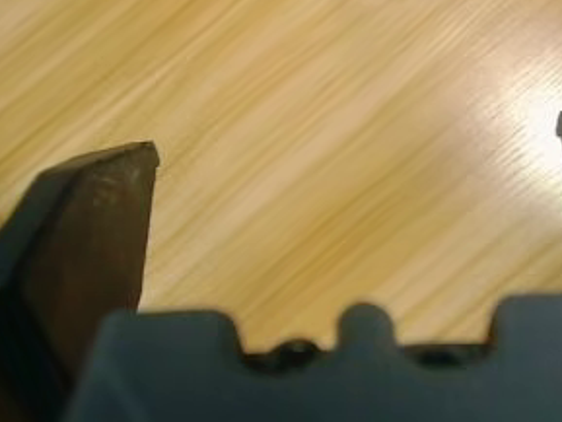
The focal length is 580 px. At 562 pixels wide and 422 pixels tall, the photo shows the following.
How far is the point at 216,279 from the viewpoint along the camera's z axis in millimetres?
316

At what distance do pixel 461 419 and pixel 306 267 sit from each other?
0.264 metres

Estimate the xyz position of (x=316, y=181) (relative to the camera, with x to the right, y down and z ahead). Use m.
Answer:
(0.019, -0.016, 0.310)

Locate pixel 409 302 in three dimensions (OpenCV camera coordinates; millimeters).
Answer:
(69, 49, 306)

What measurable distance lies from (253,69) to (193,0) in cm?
4.9

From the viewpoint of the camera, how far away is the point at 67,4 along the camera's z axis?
32.1 cm

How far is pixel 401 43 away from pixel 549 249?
0.451 feet

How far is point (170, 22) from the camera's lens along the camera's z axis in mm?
316

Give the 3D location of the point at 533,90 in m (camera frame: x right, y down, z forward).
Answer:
(0.137, -0.065, 0.297)

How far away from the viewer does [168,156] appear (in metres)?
0.317

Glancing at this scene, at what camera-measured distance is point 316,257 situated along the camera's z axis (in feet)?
1.020

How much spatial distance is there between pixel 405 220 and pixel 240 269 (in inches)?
3.63

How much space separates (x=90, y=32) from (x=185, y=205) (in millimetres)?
105

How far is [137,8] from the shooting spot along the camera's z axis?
12.49 inches

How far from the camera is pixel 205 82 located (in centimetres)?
31.5

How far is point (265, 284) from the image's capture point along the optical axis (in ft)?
1.030

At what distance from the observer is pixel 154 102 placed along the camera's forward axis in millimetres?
317

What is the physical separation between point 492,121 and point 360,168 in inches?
3.00
